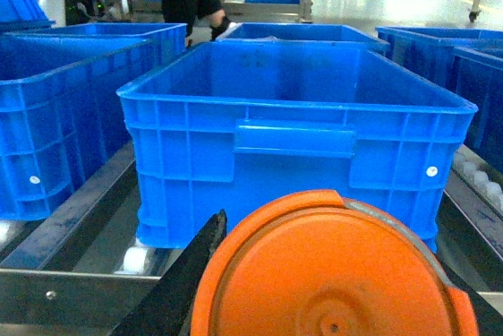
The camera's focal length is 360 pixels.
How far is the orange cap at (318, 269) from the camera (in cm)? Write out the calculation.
True span ≈ 4.3 cm
Endpoints: (205, 269), (442, 269)
Span in the image = 442 − 205 = 237 px
Depth = focal length × true span ÷ span in the image = 360 × 4.3 ÷ 237 = 6.5 cm
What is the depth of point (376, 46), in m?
0.709
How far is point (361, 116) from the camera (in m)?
0.304
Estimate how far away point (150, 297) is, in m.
0.065
